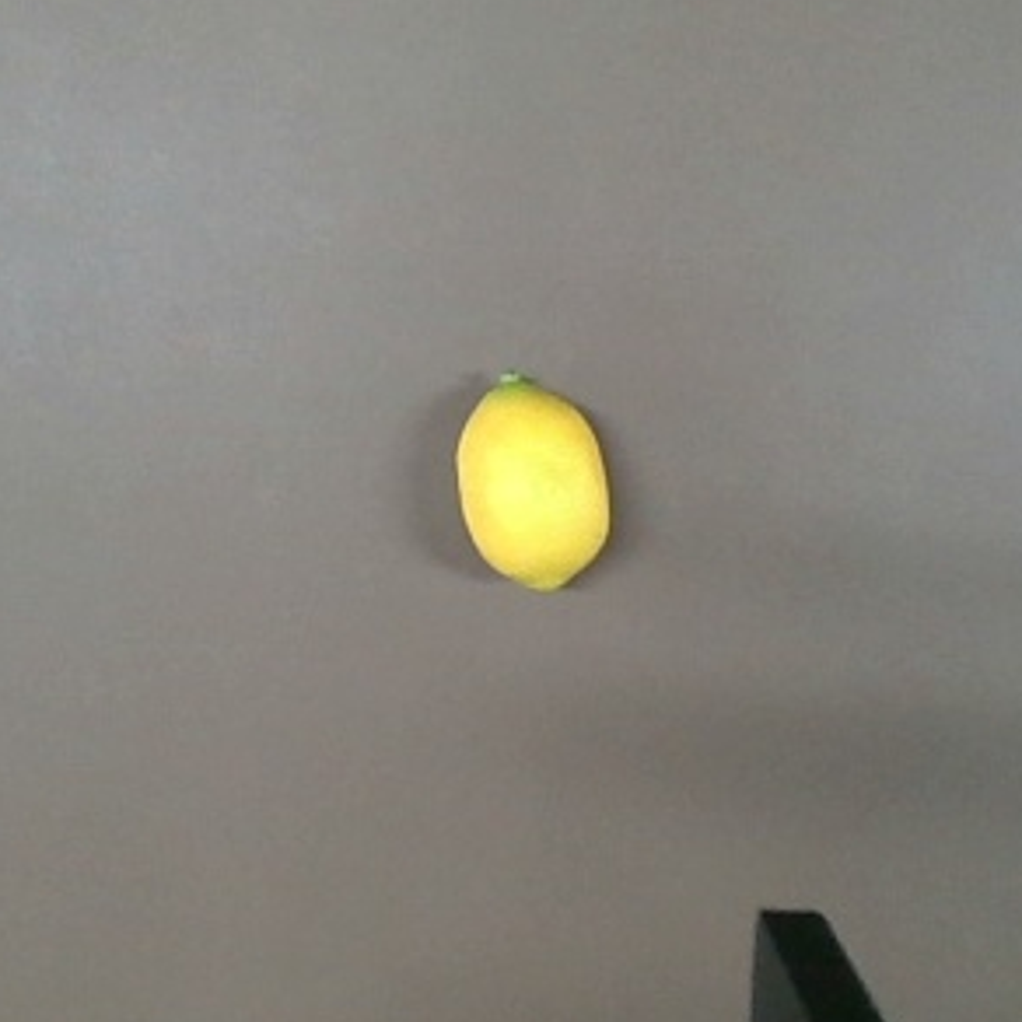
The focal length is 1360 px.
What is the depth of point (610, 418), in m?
0.616
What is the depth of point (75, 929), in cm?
63.3
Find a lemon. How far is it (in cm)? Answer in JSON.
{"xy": [537, 484], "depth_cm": 55.8}
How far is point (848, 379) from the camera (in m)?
0.615
